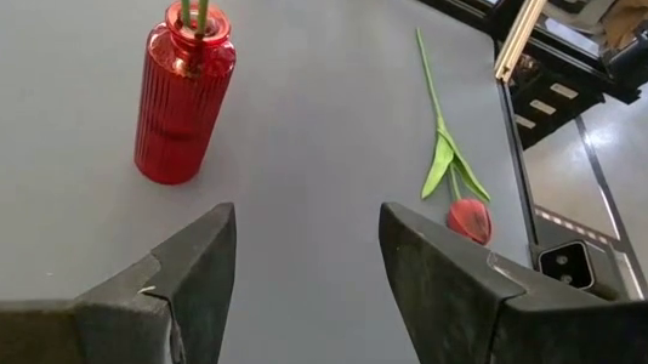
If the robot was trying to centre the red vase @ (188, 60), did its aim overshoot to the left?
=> No.
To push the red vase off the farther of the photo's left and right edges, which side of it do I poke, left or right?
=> Left.
